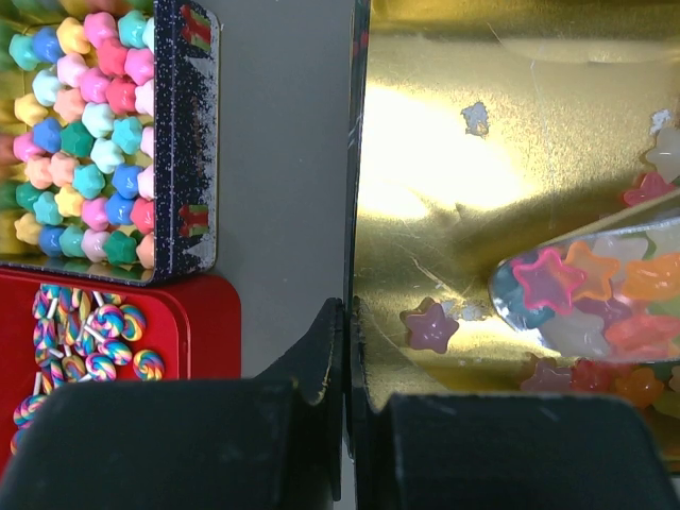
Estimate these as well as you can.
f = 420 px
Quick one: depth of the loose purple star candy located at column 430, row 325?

19.4 centimeters

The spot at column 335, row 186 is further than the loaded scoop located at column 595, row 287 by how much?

7.0 centimeters

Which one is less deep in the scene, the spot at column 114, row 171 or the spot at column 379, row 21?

the spot at column 379, row 21

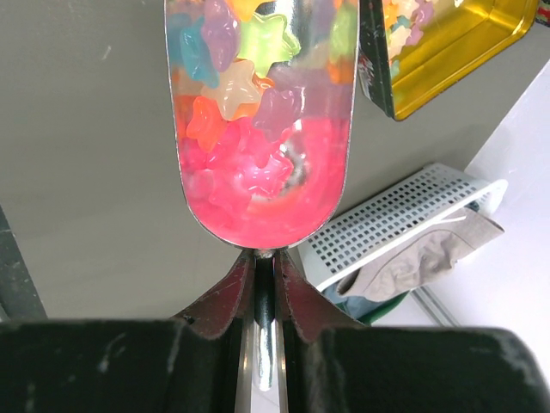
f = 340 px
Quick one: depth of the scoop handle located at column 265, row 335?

11.6 centimeters

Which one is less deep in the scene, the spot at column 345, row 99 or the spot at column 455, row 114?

the spot at column 345, row 99

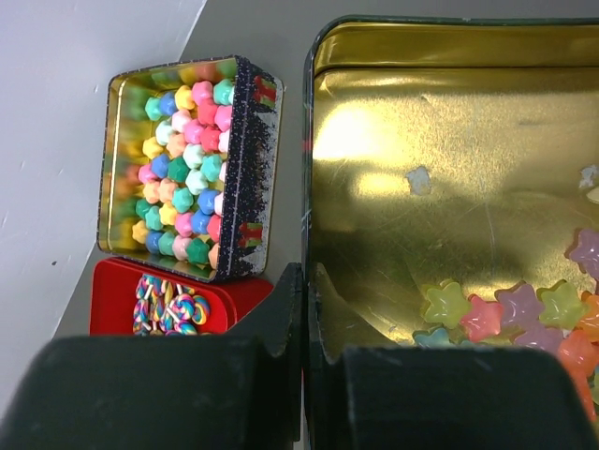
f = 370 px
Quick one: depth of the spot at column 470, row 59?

16.6 centimeters

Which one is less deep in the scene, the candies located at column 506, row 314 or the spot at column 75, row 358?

the spot at column 75, row 358

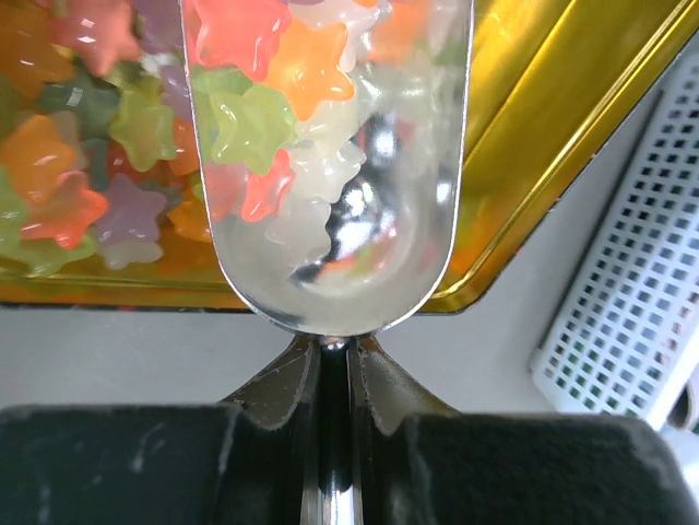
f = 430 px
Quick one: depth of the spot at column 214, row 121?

9.6 centimeters

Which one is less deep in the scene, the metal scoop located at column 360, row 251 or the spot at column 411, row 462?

the spot at column 411, row 462

